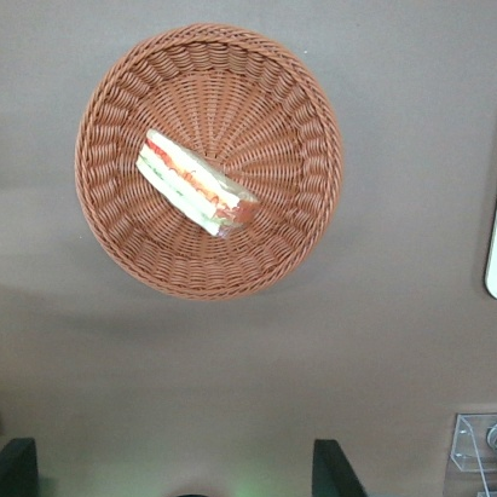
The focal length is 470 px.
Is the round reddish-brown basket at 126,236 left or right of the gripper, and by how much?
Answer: left: 9.0 centimeters
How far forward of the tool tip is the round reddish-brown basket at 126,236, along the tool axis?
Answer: around 41.4 centimeters
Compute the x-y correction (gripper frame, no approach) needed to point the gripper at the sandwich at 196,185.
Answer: left: 0.3 centimeters, up: 11.1 centimeters
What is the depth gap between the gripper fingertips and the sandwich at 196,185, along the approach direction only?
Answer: around 33.2 centimeters
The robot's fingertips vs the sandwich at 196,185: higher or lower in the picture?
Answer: lower
